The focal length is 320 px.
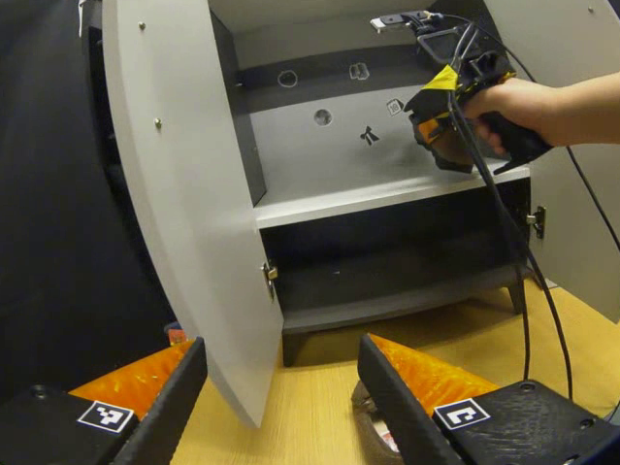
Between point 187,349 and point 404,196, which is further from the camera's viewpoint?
point 404,196

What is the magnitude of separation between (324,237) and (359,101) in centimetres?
31.0

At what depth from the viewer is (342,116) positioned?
1.830ft

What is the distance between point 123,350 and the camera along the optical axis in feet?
2.295

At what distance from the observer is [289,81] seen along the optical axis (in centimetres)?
53.1

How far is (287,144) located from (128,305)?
646mm

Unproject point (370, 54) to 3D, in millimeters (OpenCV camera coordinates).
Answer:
(127, -397, 516)

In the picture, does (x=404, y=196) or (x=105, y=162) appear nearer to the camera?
(x=404, y=196)

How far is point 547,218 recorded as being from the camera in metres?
0.352

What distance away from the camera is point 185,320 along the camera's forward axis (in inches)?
7.79

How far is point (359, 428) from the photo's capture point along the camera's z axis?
0.354 meters

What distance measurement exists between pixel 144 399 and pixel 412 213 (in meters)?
0.577

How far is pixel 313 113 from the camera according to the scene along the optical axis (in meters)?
0.554

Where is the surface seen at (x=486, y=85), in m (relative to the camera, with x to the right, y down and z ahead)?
(0.174, -0.154, 0.232)

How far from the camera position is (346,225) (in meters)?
0.593

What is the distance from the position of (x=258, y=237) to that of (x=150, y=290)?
0.579m

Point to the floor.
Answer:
(293,455)

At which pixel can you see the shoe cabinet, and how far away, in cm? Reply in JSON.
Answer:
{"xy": [342, 174], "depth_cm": 59.3}

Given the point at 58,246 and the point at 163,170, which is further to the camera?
the point at 58,246
